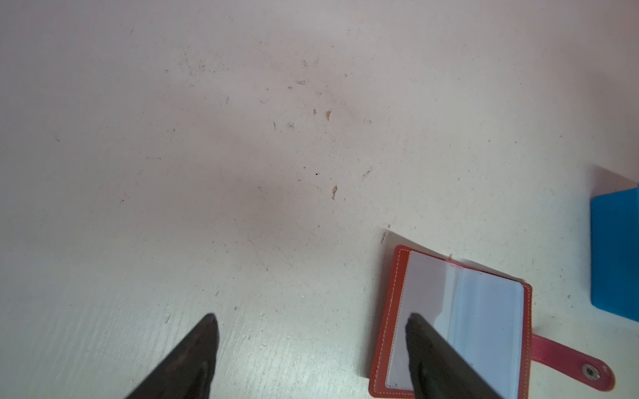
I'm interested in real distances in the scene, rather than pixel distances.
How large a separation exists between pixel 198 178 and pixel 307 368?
15.5cm

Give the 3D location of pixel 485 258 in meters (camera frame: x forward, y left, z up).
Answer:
(0.248, -0.158, -0.051)

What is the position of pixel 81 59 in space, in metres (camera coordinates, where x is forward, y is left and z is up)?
(0.172, 0.171, 0.094)

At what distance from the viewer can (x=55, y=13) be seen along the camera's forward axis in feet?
0.558

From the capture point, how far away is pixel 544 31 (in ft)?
1.021

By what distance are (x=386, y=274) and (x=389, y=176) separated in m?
0.079

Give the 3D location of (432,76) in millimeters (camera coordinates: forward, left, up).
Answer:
(255, -114, 117)

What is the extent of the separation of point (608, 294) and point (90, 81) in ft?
1.604

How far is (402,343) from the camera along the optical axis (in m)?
0.203

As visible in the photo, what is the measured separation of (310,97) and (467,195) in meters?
0.174

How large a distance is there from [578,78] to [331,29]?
32.4cm

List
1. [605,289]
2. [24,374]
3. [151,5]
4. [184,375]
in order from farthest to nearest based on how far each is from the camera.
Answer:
1. [605,289]
2. [151,5]
3. [24,374]
4. [184,375]

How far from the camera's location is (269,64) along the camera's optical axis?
0.209 m

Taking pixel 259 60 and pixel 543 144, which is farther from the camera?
pixel 543 144

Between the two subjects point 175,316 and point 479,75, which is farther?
point 479,75

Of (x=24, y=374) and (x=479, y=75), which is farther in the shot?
(x=479, y=75)

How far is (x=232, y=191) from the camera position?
0.191 meters

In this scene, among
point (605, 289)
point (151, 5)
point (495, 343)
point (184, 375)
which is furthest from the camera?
point (605, 289)

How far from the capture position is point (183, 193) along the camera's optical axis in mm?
182

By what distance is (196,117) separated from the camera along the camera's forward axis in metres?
0.189

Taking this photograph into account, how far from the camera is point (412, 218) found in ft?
0.758

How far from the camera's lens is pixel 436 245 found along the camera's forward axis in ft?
0.771

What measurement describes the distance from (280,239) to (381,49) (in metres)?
0.194
